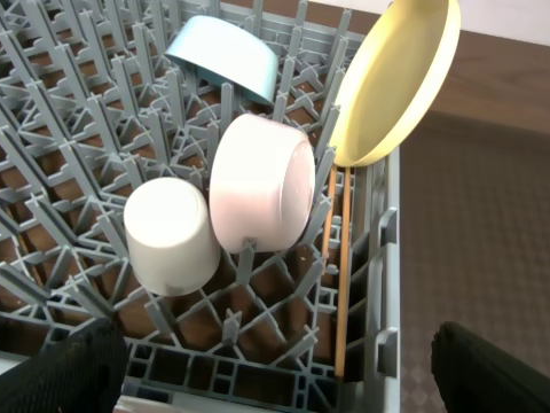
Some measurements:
Q: Tell me the distance from the camera to the point at (x=311, y=248). Roughly is fine. Tell me briefly.
A: I'd estimate 36 centimeters.
Q: State how much farther from the camera the point at (x=474, y=162) is than the point at (x=335, y=211). Roughly is fine. Tell me briefly.
A: Looks like 7 centimeters.
Q: Tell me how far into the scene the point at (x=93, y=62) sits, measured from the camera. Roughly is fine. Tell me briefly.
A: About 46 centimeters from the camera.
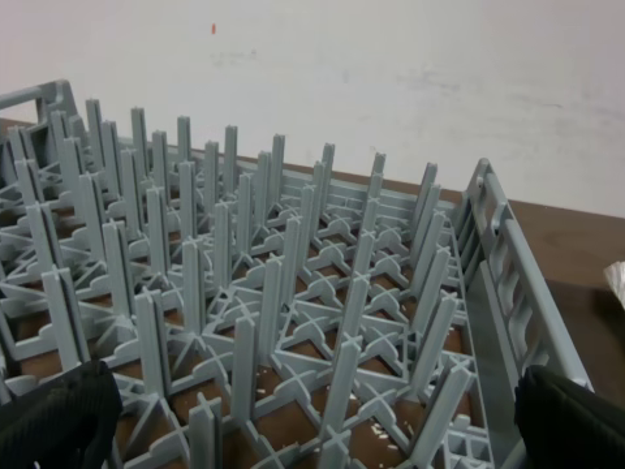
Q: Tell me the distance from the camera to the point at (x=277, y=150). Roughly is fine. Tell me briefly.
A: I'd estimate 45 centimeters.
Q: State how much farther from the camera the point at (x=242, y=95) is than the point at (x=280, y=141). Roughly is fine. Tell me briefly.
A: Looks like 13 centimeters.
Q: Tell me how far into the scene the point at (x=320, y=370) sits, measured from the camera. Roughly is fine. Tell me briefly.
A: About 29 centimeters from the camera.
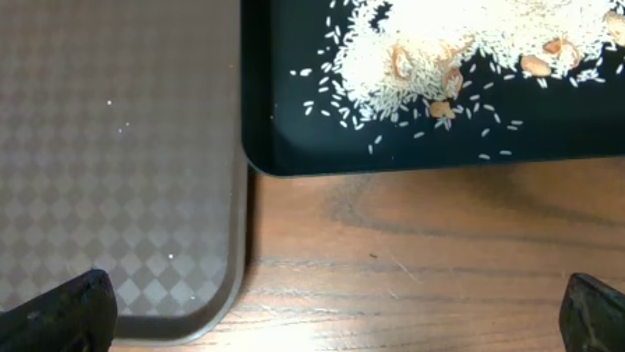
Q: Tell me the distance from the camera to the point at (x=620, y=213). Roughly is fine. Tell me briefly.
A: I'd estimate 26 centimeters.
Q: Tell me how far into the scene the point at (x=426, y=232) sits, measured from the camera. Roughly is fine. Tell me briefly.
A: About 28 centimeters from the camera.
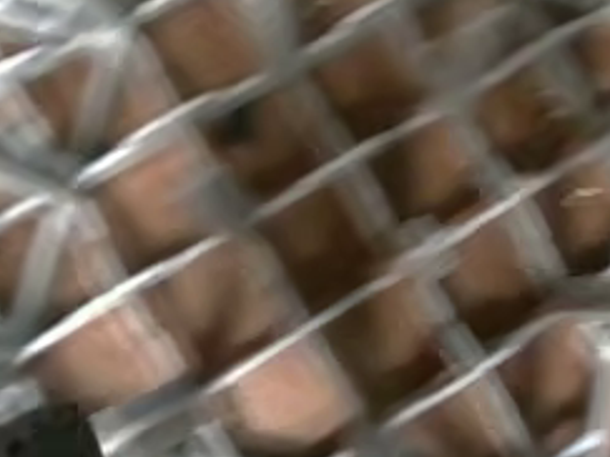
Q: Tell me the distance from the camera to the point at (x=445, y=89). Roughly is fine. Tell me briefly.
A: I'd estimate 27 centimeters.
Q: Tell me how far into the scene the point at (x=21, y=229) sits, measured from the camera. Roughly is fine. Tell me briefly.
A: About 27 centimeters from the camera.
